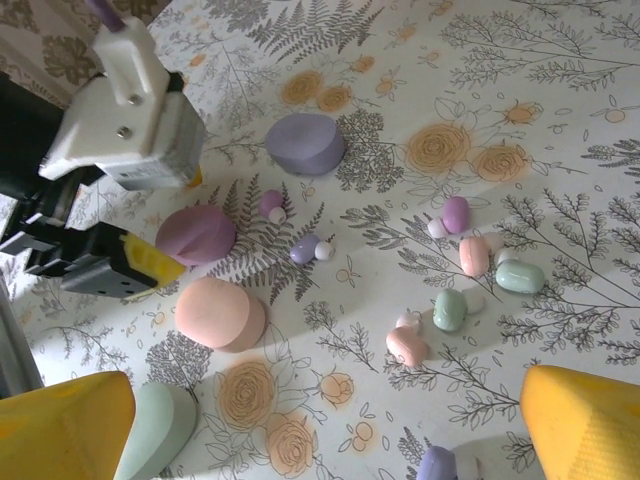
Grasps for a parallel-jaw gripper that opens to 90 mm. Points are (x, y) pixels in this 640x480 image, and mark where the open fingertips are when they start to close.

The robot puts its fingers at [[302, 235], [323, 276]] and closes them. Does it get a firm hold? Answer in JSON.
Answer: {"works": true}

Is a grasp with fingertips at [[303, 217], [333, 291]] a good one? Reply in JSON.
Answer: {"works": true}

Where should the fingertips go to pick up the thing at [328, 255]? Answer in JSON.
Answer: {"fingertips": [[313, 226], [316, 278]]}

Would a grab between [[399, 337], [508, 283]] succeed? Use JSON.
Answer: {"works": false, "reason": "blocked"}

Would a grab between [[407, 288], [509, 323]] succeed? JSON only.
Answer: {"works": true}

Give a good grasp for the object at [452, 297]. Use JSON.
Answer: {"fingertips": [[423, 308], [481, 319]]}

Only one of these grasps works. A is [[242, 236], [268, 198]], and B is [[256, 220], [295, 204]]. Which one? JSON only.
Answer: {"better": "B", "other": "finger_hits_object"}

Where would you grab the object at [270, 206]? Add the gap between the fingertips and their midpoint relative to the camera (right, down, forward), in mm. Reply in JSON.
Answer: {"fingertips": [[252, 220], [299, 201]], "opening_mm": 39, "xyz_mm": [-34, -21, 283]}

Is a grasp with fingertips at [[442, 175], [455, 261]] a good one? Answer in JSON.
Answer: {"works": false, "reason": "blocked"}

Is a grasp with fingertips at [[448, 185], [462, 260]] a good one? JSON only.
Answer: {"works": false, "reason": "blocked"}

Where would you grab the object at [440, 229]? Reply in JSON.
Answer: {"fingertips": [[411, 231], [489, 210]]}

